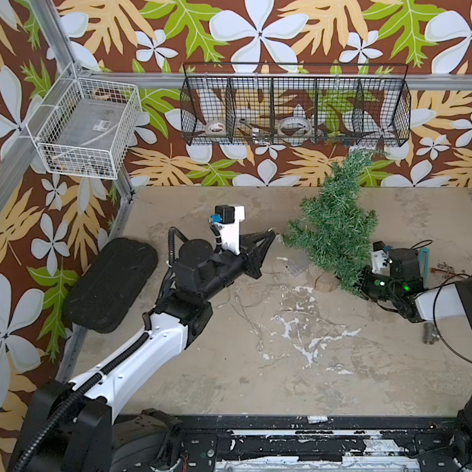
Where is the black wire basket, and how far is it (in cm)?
(247, 104), 101.8 cm
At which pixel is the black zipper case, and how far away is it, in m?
(110, 263), 0.978 m
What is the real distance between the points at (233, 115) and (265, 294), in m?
0.497
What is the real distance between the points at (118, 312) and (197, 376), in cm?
25.2
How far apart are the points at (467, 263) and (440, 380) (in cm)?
36.3
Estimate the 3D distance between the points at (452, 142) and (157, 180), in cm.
95.6
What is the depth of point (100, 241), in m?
1.101
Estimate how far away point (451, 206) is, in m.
1.218
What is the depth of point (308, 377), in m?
0.858
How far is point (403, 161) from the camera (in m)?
1.190
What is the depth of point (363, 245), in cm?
78.5
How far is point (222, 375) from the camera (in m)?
0.860
